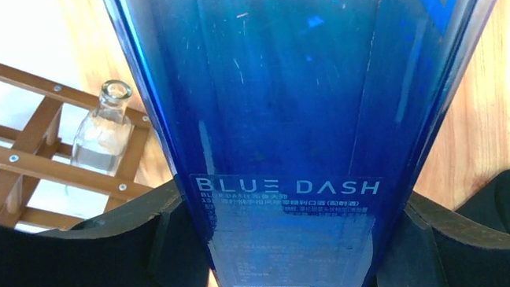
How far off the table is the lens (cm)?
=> 23.9 centimetres.
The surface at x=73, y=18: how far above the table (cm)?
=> 0.0 centimetres.
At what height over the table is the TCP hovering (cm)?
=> 13.1 centimetres.
